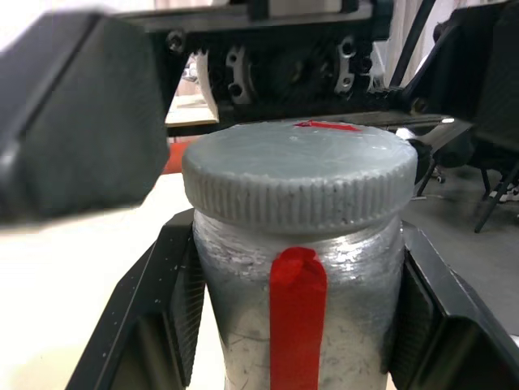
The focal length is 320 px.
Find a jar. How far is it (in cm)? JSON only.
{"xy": [297, 326], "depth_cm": 6.1}
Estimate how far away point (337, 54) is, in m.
0.103
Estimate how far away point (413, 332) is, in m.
0.064
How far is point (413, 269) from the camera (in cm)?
6.7
